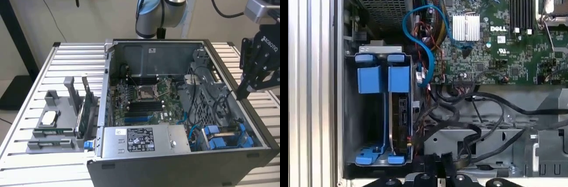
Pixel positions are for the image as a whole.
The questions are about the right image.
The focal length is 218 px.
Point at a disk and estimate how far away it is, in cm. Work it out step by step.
Location: (402, 113)
Edges: (400, 94), (400, 154)
Span in the image = 154 − 94 = 60 px
Physical span ≈ 6.3 cm
Depth = focal length × physical span ÷ span in the image = 218 × 6.3 ÷ 60 = 22.9 cm
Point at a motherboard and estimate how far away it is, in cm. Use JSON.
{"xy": [491, 45], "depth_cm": 35.6}
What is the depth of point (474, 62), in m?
0.356
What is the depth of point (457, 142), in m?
0.279
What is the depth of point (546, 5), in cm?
35.4
